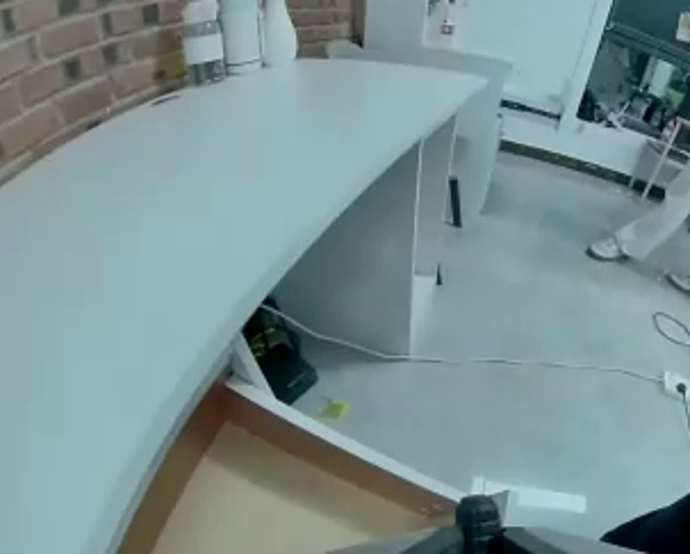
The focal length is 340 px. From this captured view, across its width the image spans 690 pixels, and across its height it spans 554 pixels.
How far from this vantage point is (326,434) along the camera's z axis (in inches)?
11.81

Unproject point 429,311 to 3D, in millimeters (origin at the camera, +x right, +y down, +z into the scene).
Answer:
(289, 115, 1190)

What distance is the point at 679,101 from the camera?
1.79 metres

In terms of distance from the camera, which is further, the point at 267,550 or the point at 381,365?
the point at 381,365

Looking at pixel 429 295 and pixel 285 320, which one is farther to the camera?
pixel 429 295

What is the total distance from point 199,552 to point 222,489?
0.219ft

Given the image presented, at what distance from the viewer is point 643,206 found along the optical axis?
1815 mm

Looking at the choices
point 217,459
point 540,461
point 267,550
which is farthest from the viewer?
point 540,461

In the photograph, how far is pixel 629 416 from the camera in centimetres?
73.7

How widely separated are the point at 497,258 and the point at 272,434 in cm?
130.8

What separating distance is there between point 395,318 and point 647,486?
87.3 centimetres

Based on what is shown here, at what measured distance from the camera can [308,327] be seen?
3.614 feet

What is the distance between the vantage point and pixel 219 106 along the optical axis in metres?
0.56

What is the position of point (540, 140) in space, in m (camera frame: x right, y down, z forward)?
(1.331, -1.075, 2.243)

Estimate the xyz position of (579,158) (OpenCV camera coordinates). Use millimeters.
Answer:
(1622, -973, 2155)

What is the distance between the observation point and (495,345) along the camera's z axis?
1.03m

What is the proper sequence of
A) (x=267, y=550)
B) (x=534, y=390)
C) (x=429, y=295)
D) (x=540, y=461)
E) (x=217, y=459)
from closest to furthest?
(x=267, y=550), (x=217, y=459), (x=540, y=461), (x=534, y=390), (x=429, y=295)

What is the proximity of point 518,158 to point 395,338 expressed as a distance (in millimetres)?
2023

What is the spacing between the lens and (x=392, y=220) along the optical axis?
2.478 feet

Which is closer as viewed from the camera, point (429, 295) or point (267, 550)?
point (267, 550)

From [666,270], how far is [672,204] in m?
0.40

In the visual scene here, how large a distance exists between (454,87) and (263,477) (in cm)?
72.1

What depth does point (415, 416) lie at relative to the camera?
2.906ft
